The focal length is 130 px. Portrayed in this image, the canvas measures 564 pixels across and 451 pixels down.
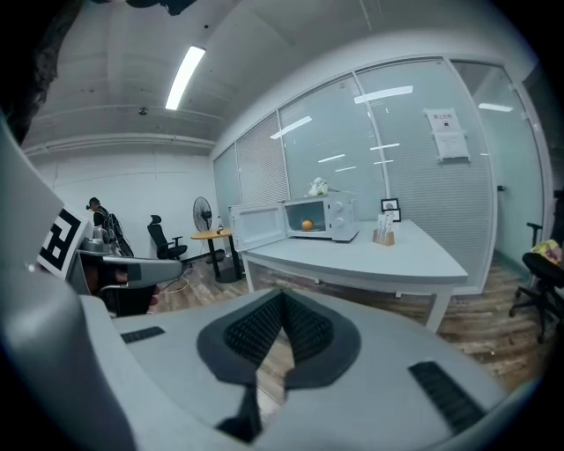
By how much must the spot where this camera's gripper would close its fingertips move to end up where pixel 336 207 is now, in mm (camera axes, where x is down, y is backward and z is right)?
(-132, -502, 264)

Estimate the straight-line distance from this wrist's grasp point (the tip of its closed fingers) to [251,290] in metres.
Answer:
0.821

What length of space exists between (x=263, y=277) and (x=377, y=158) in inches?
78.29

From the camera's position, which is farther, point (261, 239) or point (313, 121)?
point (313, 121)

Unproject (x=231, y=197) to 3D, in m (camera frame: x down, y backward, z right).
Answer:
(-0.534, -2.585, -1.038)

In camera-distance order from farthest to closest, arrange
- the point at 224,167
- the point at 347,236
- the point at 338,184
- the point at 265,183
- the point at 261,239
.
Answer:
1. the point at 224,167
2. the point at 265,183
3. the point at 338,184
4. the point at 261,239
5. the point at 347,236

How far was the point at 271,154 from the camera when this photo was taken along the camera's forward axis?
68.72 inches

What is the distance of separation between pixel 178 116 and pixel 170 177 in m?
1.357

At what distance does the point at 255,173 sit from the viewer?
202.3cm

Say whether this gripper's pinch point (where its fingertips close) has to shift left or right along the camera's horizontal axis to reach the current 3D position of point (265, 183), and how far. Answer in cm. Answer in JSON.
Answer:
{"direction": "left", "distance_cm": 23.9}

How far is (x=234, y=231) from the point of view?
676 millimetres

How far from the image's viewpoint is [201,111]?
2.169m

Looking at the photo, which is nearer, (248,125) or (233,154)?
(248,125)

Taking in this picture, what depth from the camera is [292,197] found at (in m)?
1.658

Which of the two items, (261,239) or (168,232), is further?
(168,232)

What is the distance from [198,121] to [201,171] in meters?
1.177

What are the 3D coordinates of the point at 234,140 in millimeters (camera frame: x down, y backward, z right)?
(-1569, -2185, -891)

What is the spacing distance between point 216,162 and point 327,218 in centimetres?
312.0

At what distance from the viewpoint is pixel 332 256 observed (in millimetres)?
488

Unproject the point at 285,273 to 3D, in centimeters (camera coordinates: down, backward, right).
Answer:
(73.7, -190.4, 5.4)

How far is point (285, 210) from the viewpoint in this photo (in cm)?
88.6

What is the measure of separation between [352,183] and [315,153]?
20.79 inches

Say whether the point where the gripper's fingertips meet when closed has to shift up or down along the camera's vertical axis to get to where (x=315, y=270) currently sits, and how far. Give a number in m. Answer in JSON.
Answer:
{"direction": "down", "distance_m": 0.115}

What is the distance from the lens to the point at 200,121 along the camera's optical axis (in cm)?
233.8

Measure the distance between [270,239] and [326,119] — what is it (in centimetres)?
140.0

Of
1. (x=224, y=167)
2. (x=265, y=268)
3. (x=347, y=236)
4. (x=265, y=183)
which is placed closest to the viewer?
(x=347, y=236)

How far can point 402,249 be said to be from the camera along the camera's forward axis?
0.412 metres
